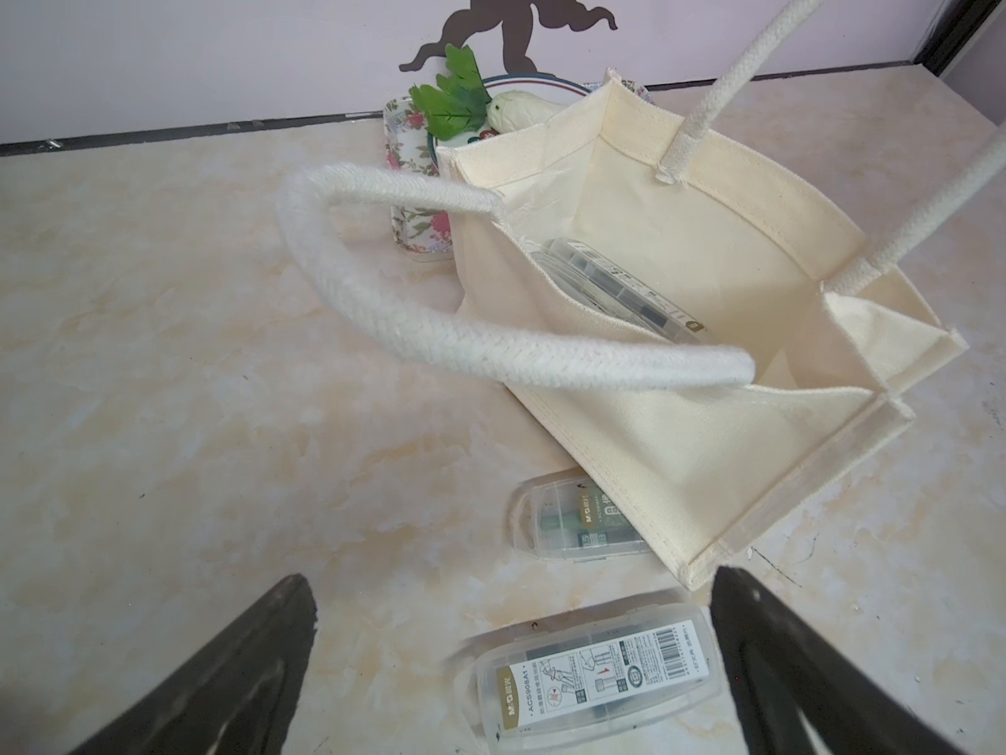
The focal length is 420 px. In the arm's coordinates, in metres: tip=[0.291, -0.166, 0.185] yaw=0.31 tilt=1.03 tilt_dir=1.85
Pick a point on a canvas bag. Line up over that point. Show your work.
Canvas bag: at (710, 433)
Where the gripper would land: (495, 628)
Gap right in the picture ~ 0.088 m
Gap up in the picture ~ 0.062 m
Picture right, in the arm's axes = (cos(yaw), sin(yaw)) = (cos(0.31), sin(0.31)) = (0.952, 0.305)
Picture up, in the arm's axes = (-sin(yaw), cos(yaw)) = (-0.305, 0.952)
Move = gap right * picture right + gap up * picture up = 0.088 * (0.952, 0.305) + 0.062 * (-0.305, 0.952) = (0.065, 0.086) m
New position = tip + move = (0.291, -0.166) + (0.065, 0.086) = (0.356, -0.080) m
Distance to move = sqrt(0.065**2 + 0.086**2) = 0.108 m
Lined up to begin with (within 0.02 m)? 0.108 >= 0.02, so no
